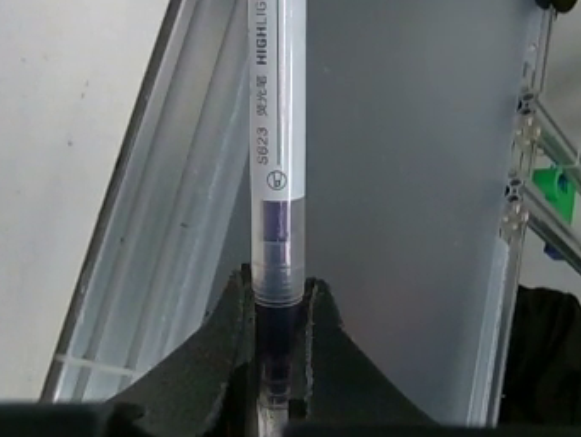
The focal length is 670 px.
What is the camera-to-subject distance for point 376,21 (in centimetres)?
60.3

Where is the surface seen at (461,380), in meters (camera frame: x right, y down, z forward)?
(0.189, 0.178, 0.728)

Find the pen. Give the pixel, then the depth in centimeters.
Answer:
[279, 56], 11.2 centimeters

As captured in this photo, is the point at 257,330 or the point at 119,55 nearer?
the point at 257,330

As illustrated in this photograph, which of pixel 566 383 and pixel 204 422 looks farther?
pixel 566 383

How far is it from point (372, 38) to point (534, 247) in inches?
22.17

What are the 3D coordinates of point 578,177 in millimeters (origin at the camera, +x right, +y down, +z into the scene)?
(429, -61, 972)

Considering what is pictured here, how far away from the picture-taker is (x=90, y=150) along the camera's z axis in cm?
39.2

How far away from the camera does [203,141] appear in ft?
1.487

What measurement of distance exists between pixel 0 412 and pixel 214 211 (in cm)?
42.7

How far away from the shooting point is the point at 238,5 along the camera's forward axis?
18.82 inches

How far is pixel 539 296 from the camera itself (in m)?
1.033

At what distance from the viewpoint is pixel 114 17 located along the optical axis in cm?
40.3

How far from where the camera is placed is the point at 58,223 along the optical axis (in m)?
0.378

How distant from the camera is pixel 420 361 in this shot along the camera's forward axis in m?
0.663

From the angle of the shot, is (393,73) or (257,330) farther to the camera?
(393,73)

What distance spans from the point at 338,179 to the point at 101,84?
0.230 metres
